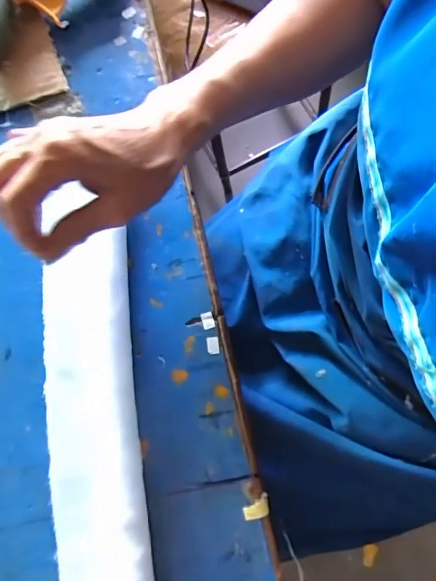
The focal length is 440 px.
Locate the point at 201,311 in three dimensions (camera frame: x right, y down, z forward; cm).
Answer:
(-1.1, 1.6, 32.9)

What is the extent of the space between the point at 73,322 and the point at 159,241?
0.085 meters

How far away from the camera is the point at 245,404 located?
363 mm

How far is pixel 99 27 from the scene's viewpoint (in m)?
0.385

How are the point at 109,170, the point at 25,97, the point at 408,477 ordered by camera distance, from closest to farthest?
the point at 109,170, the point at 408,477, the point at 25,97

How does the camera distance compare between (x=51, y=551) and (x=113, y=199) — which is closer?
(x=113, y=199)

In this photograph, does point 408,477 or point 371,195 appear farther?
point 408,477

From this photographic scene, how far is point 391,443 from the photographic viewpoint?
33.3 cm

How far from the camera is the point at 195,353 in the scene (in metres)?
0.324

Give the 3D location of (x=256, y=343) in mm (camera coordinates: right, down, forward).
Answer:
(36, 48, 403)

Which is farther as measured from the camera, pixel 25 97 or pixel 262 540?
pixel 25 97

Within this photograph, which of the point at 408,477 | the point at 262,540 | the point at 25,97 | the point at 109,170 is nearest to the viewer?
the point at 109,170

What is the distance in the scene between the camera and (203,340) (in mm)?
326

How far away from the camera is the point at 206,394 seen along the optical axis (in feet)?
1.046

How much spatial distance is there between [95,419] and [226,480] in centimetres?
9.9

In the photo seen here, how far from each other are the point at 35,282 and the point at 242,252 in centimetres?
17.6

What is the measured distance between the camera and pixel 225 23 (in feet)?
2.003

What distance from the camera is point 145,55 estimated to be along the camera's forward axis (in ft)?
1.227

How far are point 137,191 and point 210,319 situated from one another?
0.368ft

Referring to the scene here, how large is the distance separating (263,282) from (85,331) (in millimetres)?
154

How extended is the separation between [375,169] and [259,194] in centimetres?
17.1

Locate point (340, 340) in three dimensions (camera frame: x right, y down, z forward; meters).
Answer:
(0.106, 0.043, 0.370)

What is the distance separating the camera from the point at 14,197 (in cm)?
24.6
